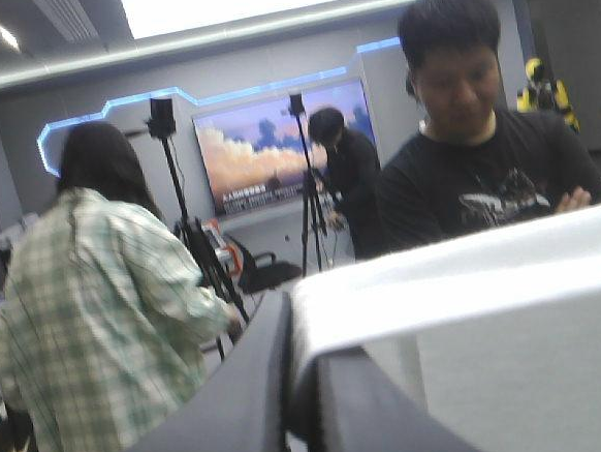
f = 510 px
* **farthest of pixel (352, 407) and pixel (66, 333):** pixel (66, 333)
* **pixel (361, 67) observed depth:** 4.3 m
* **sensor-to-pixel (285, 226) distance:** 4.4 m
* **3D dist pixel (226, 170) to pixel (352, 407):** 4.2 m
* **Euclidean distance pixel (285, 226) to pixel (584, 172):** 3.6 m
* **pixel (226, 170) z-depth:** 4.2 m
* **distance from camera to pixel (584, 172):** 0.9 m
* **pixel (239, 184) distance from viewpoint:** 4.2 m
